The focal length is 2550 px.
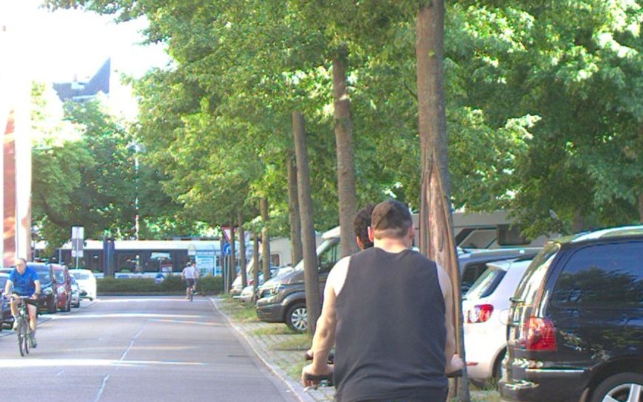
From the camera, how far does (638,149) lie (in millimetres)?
43395

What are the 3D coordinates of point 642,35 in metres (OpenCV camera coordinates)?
(5.30, -2.71, 42.51)

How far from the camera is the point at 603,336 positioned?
19.6 metres

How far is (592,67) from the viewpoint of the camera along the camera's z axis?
41297 millimetres

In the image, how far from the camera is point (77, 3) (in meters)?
22.5

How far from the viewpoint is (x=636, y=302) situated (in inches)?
778

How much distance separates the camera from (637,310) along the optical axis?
64.6 ft

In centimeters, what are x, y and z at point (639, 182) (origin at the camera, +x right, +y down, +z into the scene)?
(532, -30, 4302)

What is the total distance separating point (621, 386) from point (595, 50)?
890 inches

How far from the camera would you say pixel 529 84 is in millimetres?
42867

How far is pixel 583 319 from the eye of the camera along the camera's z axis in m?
19.7

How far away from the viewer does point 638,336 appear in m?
19.7

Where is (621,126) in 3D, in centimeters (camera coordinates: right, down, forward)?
(541, -133, 4653)
